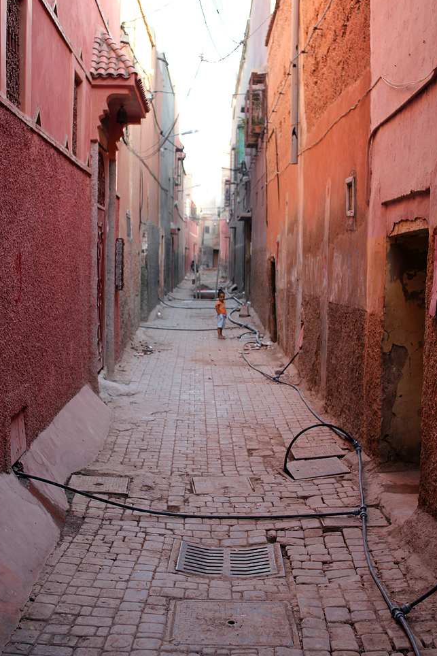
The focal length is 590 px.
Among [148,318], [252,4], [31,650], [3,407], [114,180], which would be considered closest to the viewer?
[31,650]

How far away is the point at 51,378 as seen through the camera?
598cm

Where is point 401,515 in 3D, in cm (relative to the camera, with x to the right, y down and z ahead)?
(151, 154, 488)

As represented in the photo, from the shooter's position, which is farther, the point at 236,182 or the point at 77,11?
the point at 236,182

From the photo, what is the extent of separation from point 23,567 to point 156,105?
2093 cm

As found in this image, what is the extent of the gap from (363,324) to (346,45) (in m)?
3.56

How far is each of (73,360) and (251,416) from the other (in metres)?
2.78

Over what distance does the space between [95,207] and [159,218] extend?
642 inches

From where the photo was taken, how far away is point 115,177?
10.4 metres

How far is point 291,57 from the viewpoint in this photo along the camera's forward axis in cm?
1102

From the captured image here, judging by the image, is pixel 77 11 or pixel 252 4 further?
pixel 252 4

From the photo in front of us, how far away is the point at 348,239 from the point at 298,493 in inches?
125

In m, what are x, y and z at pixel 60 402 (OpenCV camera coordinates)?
(-1.72, 0.81, 6.44)

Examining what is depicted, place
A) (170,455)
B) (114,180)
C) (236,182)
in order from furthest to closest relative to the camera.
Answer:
(236,182), (114,180), (170,455)

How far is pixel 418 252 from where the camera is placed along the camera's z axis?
19.0 ft

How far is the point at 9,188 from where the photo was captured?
173 inches

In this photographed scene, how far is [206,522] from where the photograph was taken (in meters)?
5.11

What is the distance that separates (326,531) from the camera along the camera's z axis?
16.2ft

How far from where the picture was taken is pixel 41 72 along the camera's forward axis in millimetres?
5531

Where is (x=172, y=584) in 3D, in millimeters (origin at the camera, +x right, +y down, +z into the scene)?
(-319, 1765, 4074)

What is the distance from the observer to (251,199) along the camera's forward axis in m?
23.8

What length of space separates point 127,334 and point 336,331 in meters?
6.52

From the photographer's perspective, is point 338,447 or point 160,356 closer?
point 338,447
